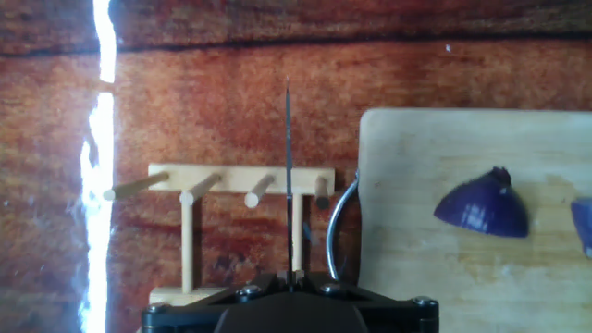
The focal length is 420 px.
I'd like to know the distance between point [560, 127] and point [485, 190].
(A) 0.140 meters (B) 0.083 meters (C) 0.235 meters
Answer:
(B)
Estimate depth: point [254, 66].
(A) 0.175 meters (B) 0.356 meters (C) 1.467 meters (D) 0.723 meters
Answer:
(B)
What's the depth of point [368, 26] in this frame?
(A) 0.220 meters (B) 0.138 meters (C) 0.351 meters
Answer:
(C)
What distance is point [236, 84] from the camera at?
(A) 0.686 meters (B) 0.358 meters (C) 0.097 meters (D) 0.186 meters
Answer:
(B)
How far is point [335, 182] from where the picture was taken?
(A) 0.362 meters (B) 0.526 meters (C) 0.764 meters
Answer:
(A)
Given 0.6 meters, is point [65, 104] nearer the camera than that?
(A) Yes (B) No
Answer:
(A)
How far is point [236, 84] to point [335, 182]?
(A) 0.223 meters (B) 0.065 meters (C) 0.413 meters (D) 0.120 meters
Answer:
(D)
